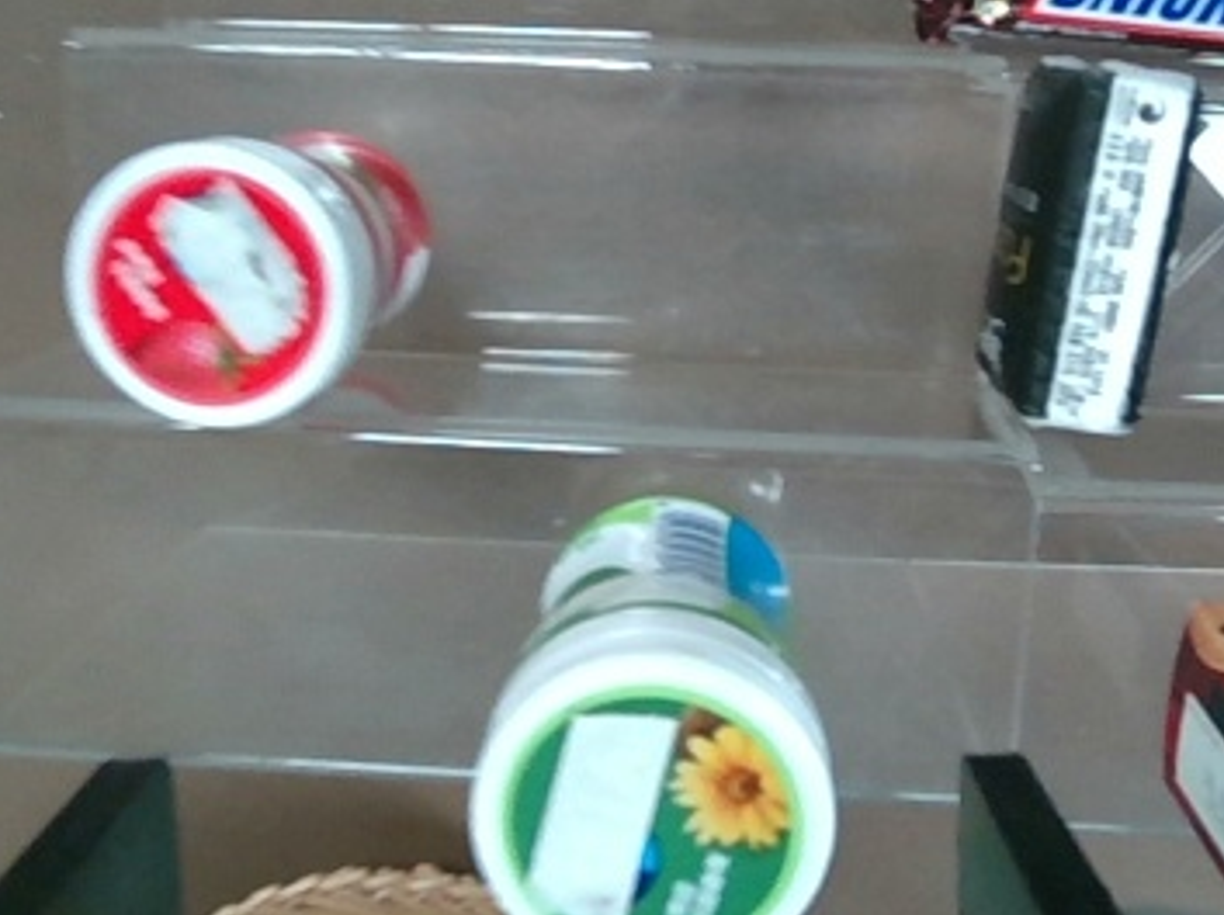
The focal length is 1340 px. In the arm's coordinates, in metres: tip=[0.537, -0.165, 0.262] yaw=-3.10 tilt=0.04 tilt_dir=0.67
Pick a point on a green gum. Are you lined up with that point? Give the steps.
Green gum: pixel (657, 785)
Going straight down, the gripper lands at: (605, 611)
Error right in the picture ≈ 0.008 m
Error up in the picture ≈ -0.022 m
Picture right, in the arm's axes = (cos(yaw), sin(yaw)) = (cos(-3.10), sin(-3.10)) = (-0.999, -0.042)
Picture up, in the arm's axes = (-sin(yaw), cos(yaw)) = (0.042, -0.999)
Move = error right × picture right + error up × picture up = 0.008 × (-0.999, -0.042) + (-0.022) × (0.042, -0.999) = (-0.009, 0.022) m
Target = tip + move = (0.537, -0.165) + (-0.009, 0.022) = (0.528, -0.143) m
Length of the move = √((-0.009)² + 0.022²) = 0.024 m
Lined up (within 0.02 m)? 0.024 ≥ 0.02, so no
